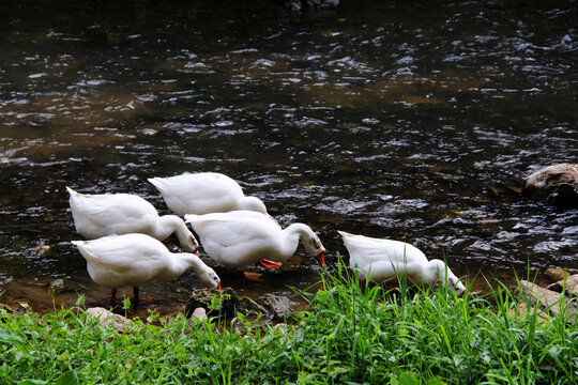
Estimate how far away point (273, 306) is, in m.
9.984
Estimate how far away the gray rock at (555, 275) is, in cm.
1150.0
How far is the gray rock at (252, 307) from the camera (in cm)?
986.7
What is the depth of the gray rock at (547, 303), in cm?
943.4
